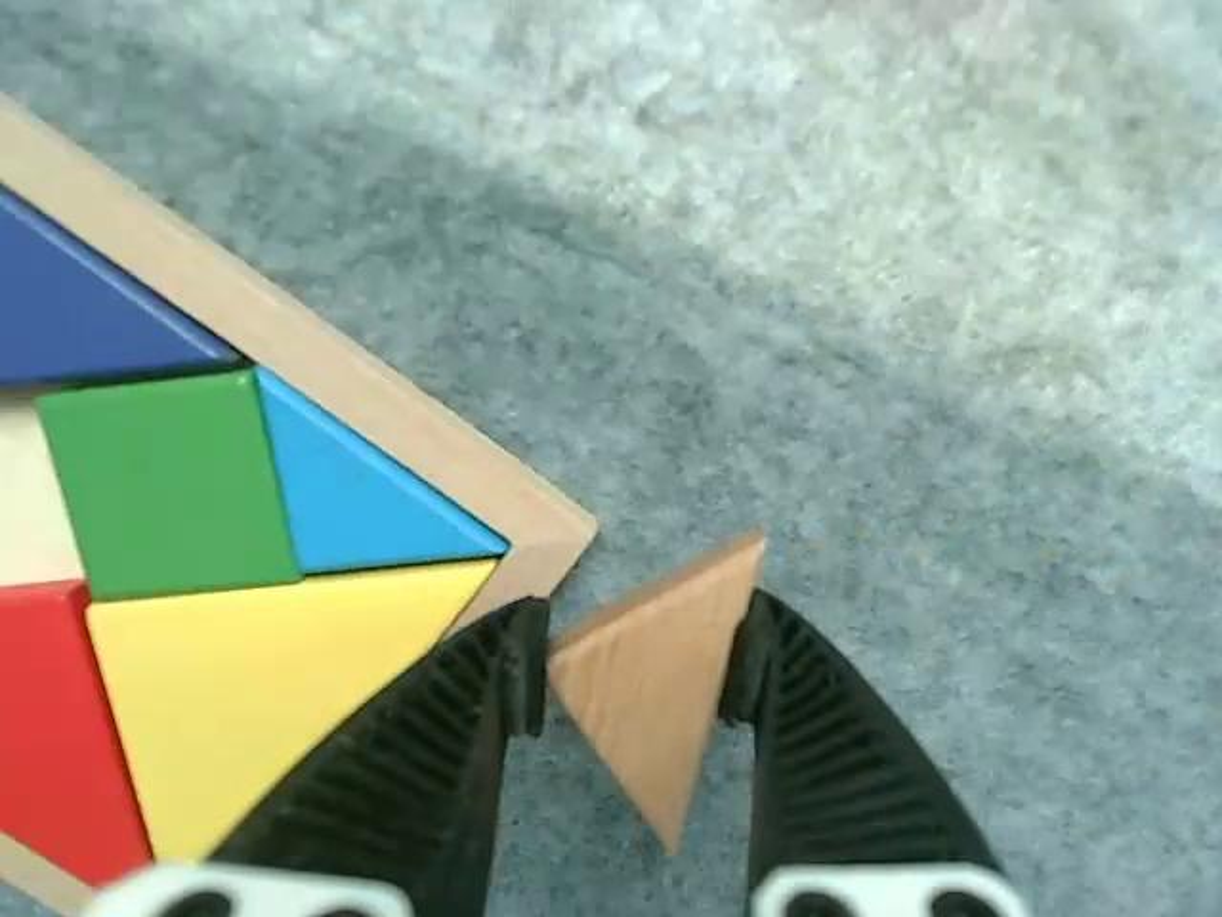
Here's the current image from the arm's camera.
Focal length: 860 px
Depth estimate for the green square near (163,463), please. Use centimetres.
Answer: I'd estimate 13.7 centimetres.
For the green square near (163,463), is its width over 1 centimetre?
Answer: Yes
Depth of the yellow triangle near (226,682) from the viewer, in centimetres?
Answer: I'd estimate 14.5 centimetres.
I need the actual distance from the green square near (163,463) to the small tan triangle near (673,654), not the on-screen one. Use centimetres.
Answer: They're about 8.6 centimetres apart.
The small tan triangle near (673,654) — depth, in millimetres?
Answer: The depth is 124 millimetres.
